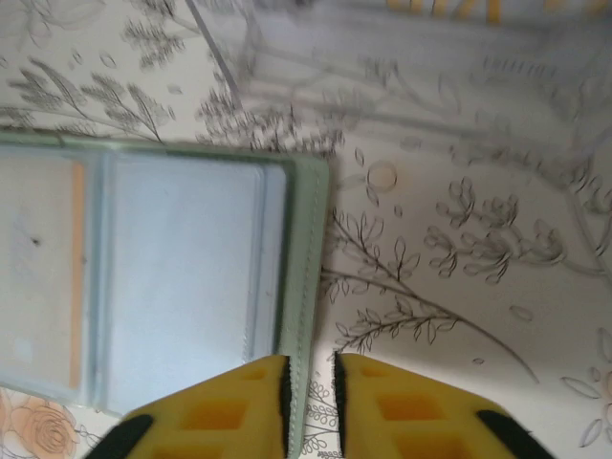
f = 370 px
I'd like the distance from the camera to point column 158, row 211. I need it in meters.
Estimated at 0.132 m.

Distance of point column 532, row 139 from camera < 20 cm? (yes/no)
yes

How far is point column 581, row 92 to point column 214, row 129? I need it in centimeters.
Close to 11.1 cm.

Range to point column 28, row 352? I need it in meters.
Estimated at 0.152 m.

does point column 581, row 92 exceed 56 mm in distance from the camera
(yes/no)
yes

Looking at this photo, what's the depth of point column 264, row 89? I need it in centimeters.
Roughly 12.2 cm.

